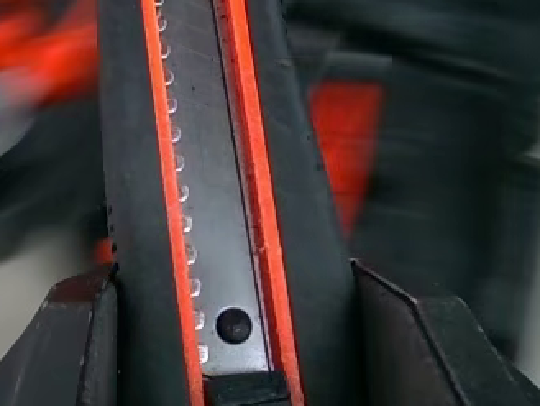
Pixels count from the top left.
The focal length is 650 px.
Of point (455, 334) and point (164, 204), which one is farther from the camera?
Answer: point (164, 204)
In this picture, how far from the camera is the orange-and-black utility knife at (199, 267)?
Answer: around 9.4 cm
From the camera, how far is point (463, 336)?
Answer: around 7.2 cm
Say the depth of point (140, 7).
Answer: around 11.2 cm
